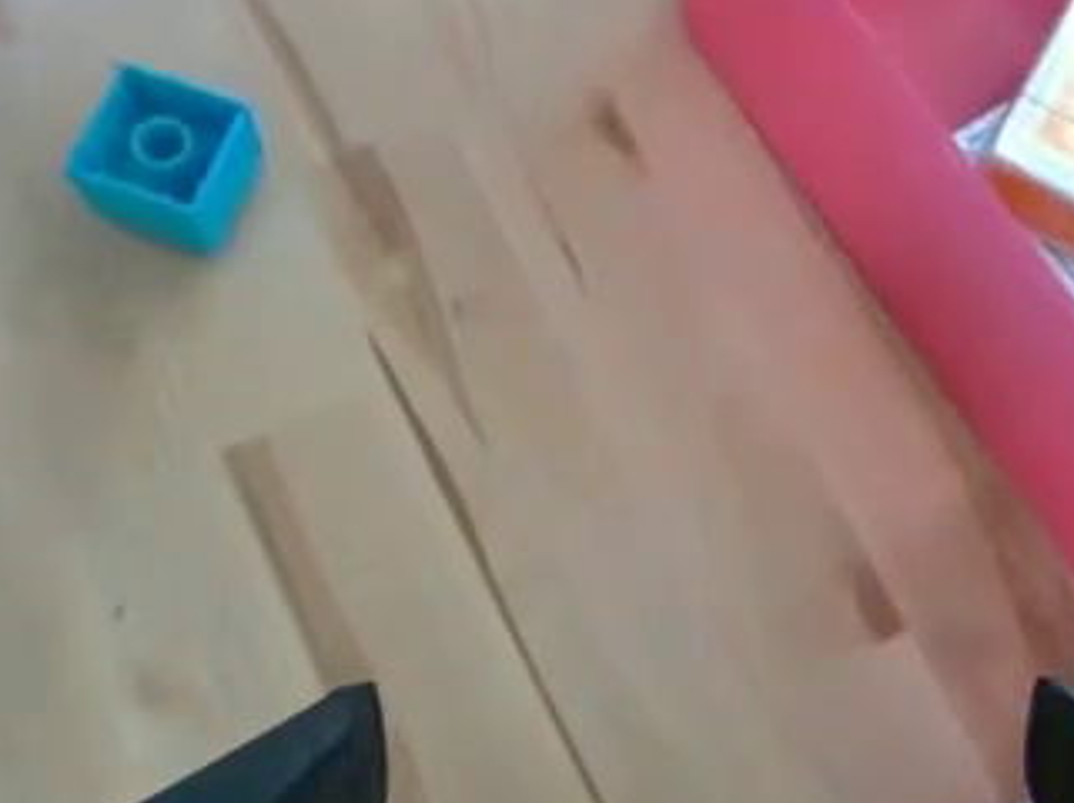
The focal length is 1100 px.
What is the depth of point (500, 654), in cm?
25.4
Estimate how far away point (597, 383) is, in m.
0.274
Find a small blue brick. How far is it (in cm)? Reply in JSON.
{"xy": [162, 168], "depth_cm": 25.3}
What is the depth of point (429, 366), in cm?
27.0
